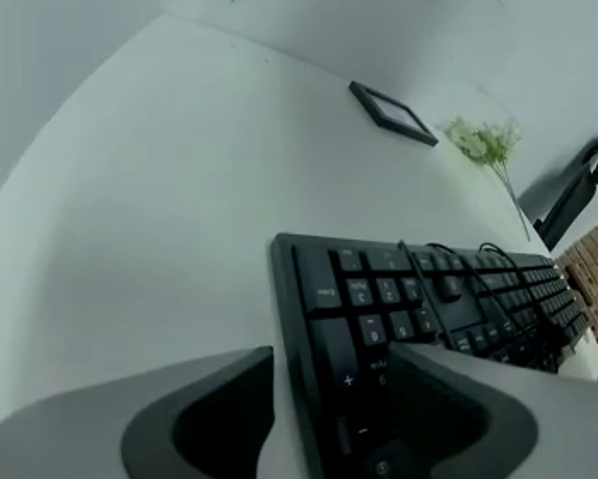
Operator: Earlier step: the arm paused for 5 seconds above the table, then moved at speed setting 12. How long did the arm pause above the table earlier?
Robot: 5 seconds
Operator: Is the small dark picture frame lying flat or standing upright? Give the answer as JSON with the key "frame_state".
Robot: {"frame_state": "lying flat"}
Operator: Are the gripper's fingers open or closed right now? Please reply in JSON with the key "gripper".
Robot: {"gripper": "open"}
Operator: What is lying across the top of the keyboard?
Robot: A black cable is lying across the top of the keyboard.
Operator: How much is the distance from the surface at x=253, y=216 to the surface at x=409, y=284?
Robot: ~10.4 cm
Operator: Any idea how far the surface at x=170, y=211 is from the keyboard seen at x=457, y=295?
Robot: ~18.1 cm
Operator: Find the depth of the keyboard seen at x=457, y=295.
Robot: ~14.6 cm
